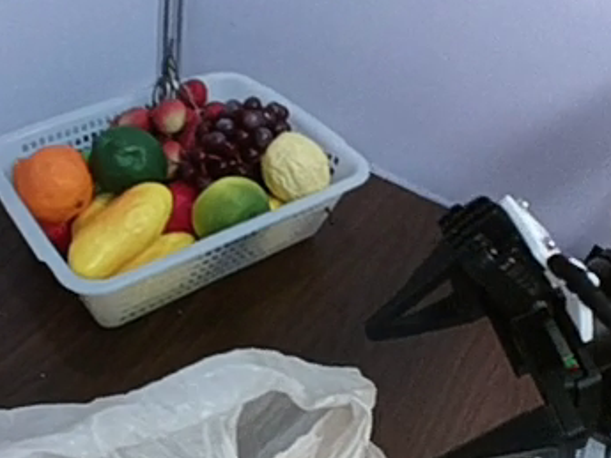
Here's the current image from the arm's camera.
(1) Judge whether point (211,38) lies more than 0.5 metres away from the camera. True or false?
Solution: true
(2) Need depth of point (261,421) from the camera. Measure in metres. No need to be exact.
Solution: 0.28 metres
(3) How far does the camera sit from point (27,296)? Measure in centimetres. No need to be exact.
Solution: 55 centimetres
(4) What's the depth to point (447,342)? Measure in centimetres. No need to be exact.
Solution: 60 centimetres
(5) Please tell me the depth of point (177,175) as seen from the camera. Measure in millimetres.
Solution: 583 millimetres
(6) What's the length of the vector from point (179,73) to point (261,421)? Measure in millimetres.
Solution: 770 millimetres
